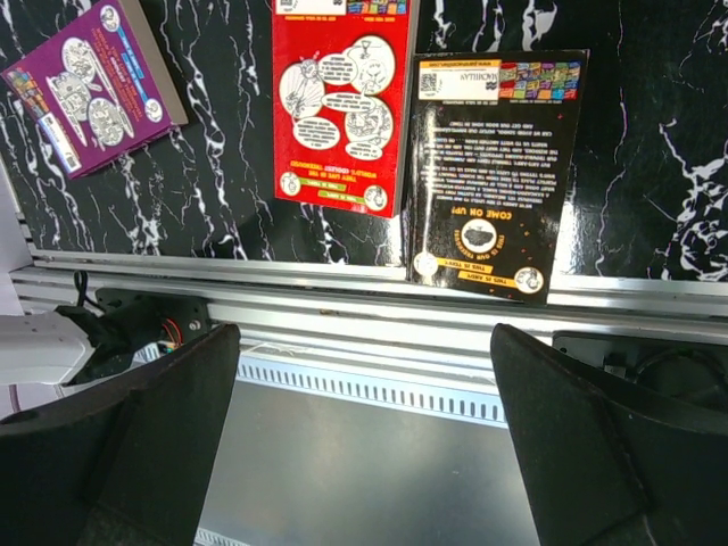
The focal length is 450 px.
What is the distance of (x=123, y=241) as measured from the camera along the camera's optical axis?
0.59 meters

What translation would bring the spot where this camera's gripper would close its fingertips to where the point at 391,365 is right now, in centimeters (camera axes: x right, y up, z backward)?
(2.7, -7.7, -34.0)

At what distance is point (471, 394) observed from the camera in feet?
1.52

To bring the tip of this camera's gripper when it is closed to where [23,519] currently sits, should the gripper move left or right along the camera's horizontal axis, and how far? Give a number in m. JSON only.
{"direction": "left", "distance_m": 0.045}

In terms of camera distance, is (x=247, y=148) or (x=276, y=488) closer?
(x=247, y=148)

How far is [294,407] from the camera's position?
57.3cm

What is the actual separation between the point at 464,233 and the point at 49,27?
20.83 inches

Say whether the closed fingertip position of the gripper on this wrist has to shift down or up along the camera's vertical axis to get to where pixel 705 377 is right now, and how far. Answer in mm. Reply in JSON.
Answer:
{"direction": "down", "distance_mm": 57}

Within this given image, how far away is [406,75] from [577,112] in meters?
0.14

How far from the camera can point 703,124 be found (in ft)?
1.03

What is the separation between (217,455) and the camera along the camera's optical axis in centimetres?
67.4

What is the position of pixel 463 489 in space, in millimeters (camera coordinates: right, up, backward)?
(110, -246, -513)

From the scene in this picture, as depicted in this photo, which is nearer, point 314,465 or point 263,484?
point 314,465

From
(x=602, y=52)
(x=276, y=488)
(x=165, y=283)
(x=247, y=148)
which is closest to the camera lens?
(x=602, y=52)

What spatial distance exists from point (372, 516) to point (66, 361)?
0.41 metres

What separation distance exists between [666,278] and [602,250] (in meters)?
0.05

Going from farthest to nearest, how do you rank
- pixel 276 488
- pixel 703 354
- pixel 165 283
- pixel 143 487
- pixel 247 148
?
pixel 276 488, pixel 165 283, pixel 247 148, pixel 703 354, pixel 143 487

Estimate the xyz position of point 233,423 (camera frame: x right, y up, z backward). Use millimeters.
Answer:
(-192, -208, -633)

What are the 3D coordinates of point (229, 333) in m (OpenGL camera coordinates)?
(-0.044, -0.018, -0.142)

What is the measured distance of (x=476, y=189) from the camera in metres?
0.37

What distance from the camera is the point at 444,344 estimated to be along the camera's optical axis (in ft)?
1.50

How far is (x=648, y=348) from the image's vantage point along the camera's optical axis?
0.37 m

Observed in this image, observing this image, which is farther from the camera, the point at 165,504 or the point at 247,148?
the point at 247,148

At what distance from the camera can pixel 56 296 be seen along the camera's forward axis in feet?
2.28

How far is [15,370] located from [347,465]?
1.232 feet

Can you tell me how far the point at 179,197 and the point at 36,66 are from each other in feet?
0.67

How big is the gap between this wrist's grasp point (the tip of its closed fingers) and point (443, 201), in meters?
0.26
